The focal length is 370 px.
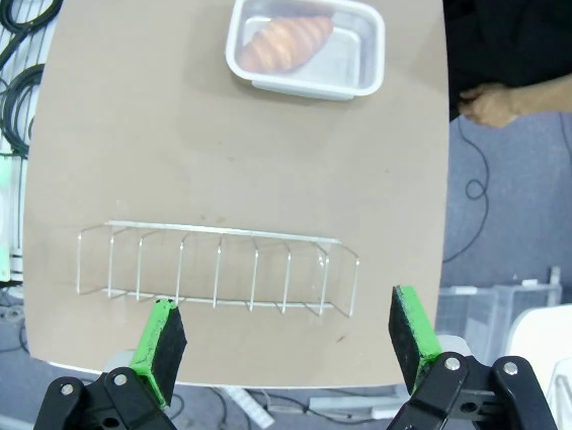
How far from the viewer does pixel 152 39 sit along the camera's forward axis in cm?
44.9

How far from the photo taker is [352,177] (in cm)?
48.1

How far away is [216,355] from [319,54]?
0.43m

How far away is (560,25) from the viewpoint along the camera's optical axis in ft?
1.20

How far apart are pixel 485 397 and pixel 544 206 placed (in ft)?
6.45

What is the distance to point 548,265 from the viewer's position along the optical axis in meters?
1.58

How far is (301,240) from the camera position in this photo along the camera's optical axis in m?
0.47

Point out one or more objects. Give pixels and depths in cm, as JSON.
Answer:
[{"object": "croissant", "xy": [286, 40], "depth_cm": 40.0}]

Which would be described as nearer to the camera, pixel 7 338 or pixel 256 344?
pixel 256 344

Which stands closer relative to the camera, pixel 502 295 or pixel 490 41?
pixel 490 41

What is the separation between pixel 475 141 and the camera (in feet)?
5.01

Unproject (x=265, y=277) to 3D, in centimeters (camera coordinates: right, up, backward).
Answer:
(-2.6, -7.9, -46.4)

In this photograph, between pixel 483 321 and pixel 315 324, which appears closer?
pixel 315 324

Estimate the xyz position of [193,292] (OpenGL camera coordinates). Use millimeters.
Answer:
(-118, -98, -453)

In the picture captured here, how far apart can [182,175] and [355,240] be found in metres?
0.24

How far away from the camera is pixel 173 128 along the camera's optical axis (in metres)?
0.45

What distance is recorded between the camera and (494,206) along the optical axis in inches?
60.27

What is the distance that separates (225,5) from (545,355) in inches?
31.99
